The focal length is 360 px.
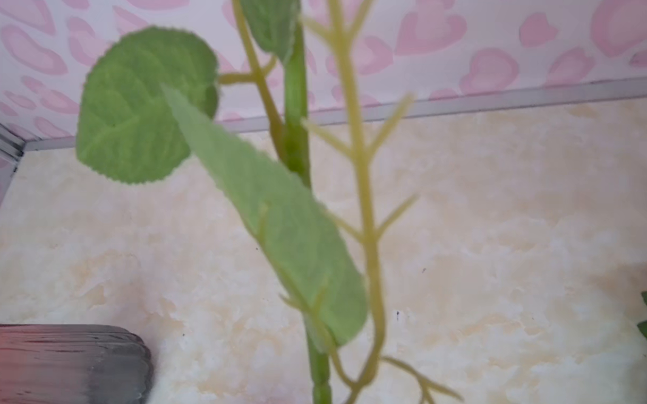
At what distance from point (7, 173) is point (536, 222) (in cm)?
85.0

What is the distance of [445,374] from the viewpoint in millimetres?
294

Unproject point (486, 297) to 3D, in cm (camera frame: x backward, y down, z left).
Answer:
(-31.3, 8.1, -14.6)

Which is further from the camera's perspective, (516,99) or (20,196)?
(20,196)

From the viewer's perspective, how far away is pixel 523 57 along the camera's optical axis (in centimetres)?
38.3

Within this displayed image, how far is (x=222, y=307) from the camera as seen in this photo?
0.383 m

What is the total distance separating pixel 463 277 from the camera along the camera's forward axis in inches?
12.83

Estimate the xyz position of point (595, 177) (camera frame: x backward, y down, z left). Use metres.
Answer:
(-0.334, -0.020, -0.251)

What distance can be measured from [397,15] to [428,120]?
0.107m

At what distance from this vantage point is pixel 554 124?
36.8cm

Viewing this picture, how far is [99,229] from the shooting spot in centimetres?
48.8

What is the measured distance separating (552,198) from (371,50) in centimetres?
22.9

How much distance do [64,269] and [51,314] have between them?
5.7 cm

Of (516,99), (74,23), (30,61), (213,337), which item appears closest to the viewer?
(213,337)

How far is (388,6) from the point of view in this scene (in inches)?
14.09

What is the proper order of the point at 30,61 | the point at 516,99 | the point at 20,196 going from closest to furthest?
the point at 516,99
the point at 30,61
the point at 20,196

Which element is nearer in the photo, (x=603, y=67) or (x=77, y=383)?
(x=77, y=383)

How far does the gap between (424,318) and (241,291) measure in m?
0.194

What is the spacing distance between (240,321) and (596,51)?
437 mm

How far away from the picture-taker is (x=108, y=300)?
1.417 feet

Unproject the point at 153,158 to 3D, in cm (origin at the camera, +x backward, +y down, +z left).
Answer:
(-8.1, -0.9, 3.8)

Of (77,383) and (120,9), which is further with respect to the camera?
(120,9)

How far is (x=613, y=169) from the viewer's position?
1.090 ft
